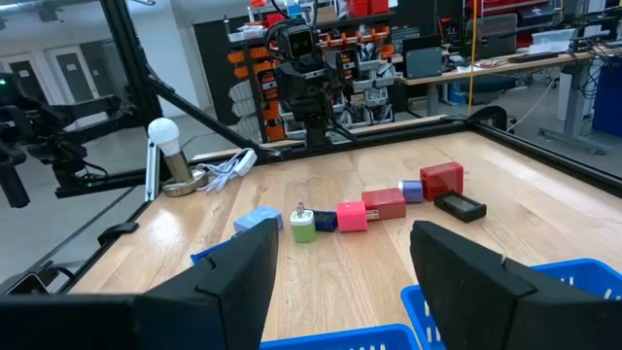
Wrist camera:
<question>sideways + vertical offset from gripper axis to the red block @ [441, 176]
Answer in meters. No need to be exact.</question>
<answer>You'd move 0.18 meters right and 0.10 meters down.</answer>
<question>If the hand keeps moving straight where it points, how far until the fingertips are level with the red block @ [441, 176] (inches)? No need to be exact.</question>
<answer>About 13 inches.</answer>
